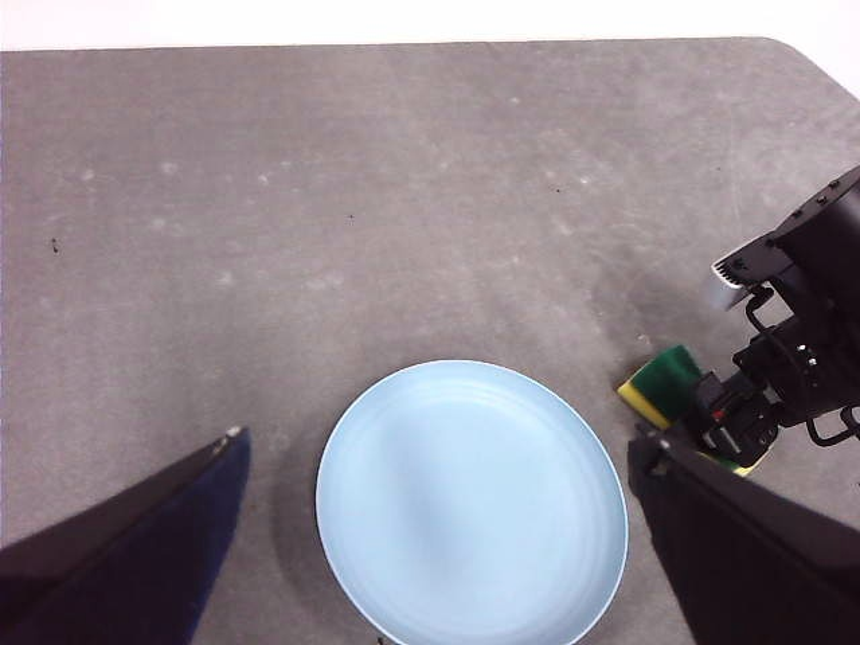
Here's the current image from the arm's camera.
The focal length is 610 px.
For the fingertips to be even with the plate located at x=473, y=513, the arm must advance 22.1 cm.
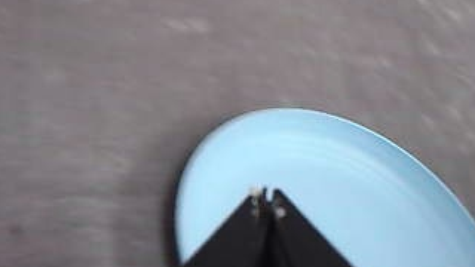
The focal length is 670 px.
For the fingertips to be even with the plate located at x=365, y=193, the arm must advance 26.9 cm.
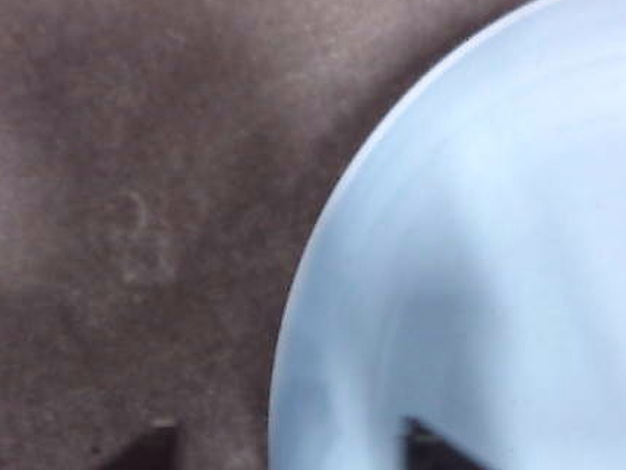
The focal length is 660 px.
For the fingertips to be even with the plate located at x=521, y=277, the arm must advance 4.0 cm.
